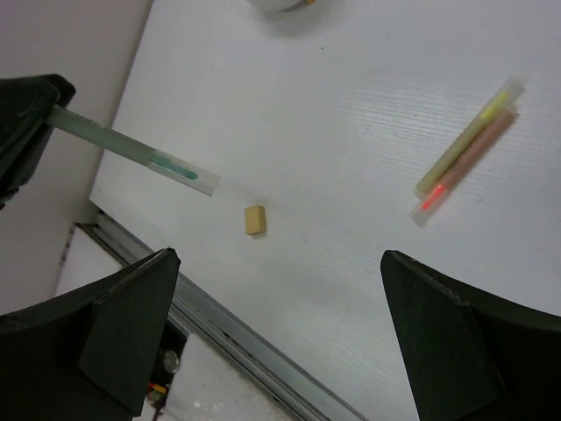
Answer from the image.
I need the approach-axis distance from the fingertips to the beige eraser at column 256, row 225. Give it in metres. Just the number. 0.168
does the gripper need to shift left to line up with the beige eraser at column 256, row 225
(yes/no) yes
